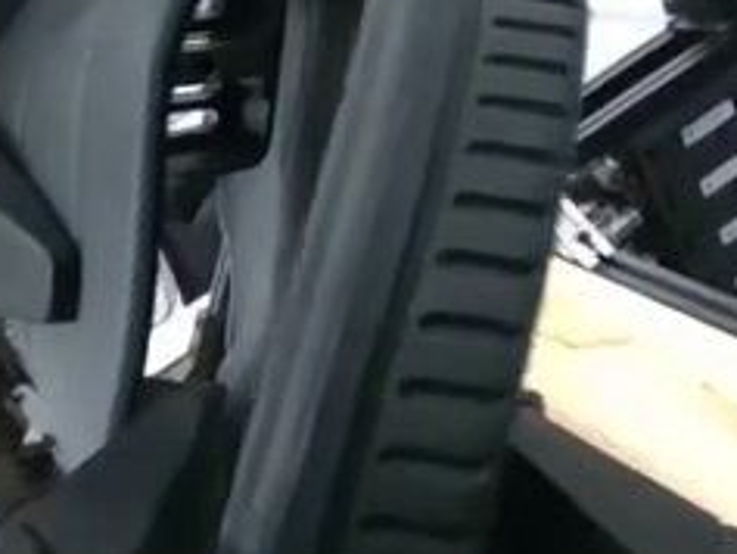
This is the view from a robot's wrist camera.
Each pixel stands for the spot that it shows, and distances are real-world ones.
d(point column 262, row 477, point column 430, row 315) = 20 mm
point column 430, row 315 z distance from camera = 85 mm
viewer distance to point column 691, row 511 = 80 mm
